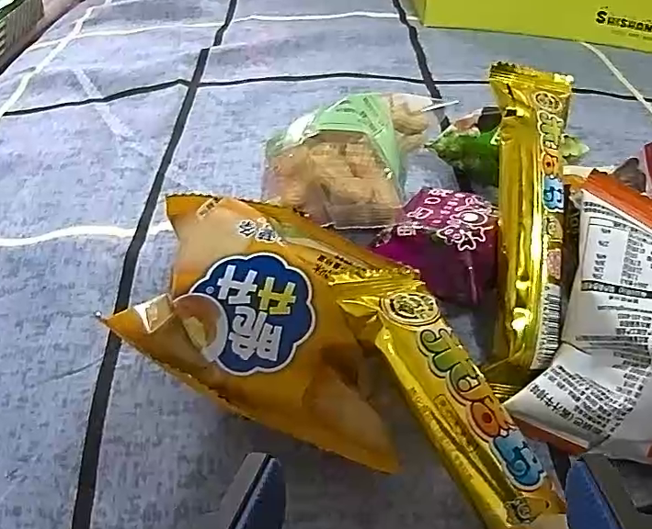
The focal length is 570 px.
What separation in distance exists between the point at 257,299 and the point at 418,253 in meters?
0.074

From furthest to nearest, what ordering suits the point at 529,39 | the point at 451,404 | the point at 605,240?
the point at 529,39, the point at 605,240, the point at 451,404

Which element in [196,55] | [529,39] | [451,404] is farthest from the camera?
[529,39]

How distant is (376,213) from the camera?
0.226 m

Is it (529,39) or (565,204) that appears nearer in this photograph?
(565,204)

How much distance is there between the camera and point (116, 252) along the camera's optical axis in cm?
25.5

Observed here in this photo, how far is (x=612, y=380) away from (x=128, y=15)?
1.797 ft

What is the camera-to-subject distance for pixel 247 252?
0.571 ft

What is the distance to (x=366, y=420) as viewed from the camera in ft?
0.517

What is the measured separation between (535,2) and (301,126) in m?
0.338

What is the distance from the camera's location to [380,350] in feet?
0.537

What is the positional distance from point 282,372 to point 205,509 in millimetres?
54

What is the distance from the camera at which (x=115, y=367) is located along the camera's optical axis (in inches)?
8.17

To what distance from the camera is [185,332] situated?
0.165 metres

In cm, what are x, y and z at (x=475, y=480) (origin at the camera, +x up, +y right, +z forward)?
(-5.9, 4.0, 14.2)

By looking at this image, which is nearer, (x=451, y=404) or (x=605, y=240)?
(x=451, y=404)

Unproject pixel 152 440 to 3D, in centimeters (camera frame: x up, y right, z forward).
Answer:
(-5.9, -6.2, 18.5)

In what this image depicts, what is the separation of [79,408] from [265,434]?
0.073 metres

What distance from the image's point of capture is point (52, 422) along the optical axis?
189 millimetres

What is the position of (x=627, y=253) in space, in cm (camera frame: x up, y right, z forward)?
(0.5, 9.9, 16.9)

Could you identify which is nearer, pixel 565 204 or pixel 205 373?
pixel 205 373

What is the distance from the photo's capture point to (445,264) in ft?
0.673

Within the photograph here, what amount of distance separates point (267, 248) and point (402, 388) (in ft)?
0.195
